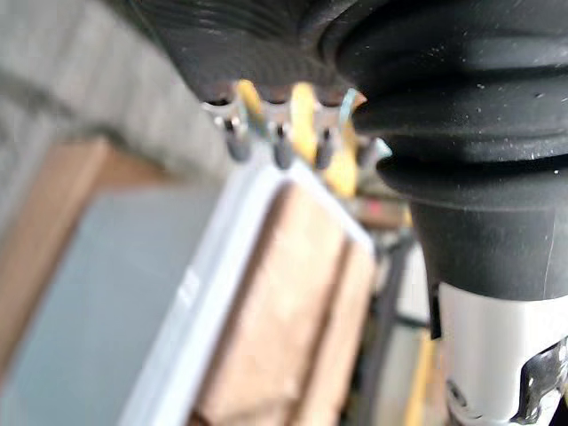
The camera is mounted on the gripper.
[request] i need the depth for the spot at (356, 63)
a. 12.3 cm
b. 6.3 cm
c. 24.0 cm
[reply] b.
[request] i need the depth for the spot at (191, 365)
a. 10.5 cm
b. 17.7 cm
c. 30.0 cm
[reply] b.
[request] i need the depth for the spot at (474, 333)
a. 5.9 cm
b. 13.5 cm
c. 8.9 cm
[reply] c.
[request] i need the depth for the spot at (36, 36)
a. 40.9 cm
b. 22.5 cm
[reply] a.
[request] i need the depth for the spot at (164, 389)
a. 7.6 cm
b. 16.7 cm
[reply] b.
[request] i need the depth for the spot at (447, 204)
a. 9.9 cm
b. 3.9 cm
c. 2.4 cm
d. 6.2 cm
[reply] d.
